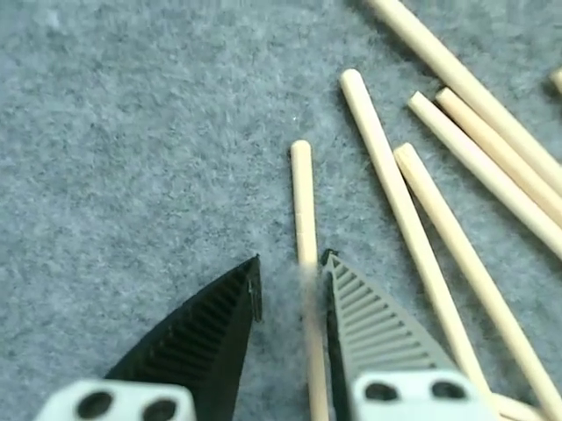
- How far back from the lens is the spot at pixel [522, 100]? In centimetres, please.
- approx. 10.7 centimetres
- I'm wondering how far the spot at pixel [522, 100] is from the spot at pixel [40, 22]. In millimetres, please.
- approx. 135 millimetres
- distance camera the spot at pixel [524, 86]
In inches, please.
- approx. 4.2 inches
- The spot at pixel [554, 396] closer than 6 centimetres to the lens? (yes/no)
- no
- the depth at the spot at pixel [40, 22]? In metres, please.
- approx. 0.112 metres
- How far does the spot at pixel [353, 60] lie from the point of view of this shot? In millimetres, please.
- approx. 108 millimetres
